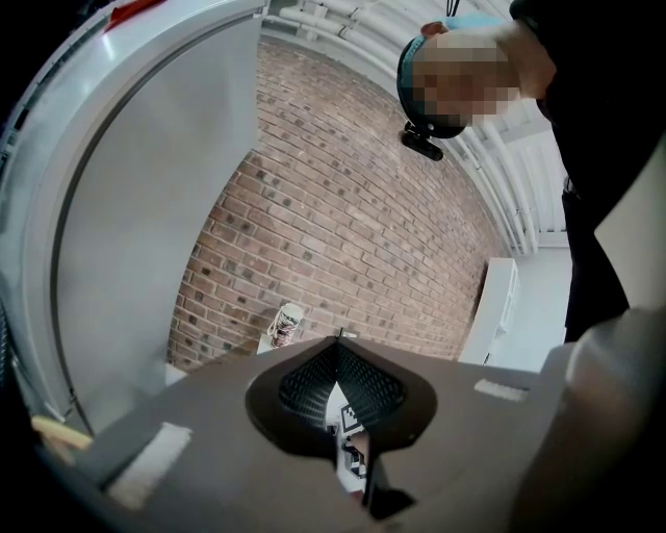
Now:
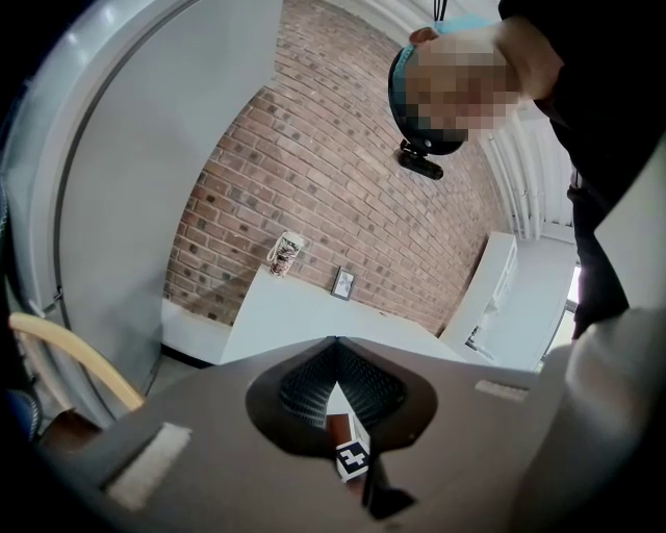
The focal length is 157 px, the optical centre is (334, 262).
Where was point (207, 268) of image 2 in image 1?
[208, 338]
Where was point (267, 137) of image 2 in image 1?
[258, 206]
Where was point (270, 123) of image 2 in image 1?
[259, 190]
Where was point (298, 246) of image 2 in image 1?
[297, 319]
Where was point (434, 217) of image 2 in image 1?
[432, 260]
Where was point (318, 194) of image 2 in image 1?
[314, 260]
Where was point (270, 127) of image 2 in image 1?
[260, 195]
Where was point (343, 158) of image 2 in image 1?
[336, 220]
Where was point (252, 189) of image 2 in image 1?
[247, 261]
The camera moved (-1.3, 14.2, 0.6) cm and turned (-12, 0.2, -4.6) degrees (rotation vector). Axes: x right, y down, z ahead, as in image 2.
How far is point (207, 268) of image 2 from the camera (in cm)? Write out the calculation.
Same point in image 1: (208, 338)
Lens distortion: too large to triangulate
Estimated depth ≈ 58.2 cm
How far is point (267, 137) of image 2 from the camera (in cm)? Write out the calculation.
Same point in image 1: (258, 206)
Lens distortion: too large to triangulate
Estimated depth ≈ 51.8 cm
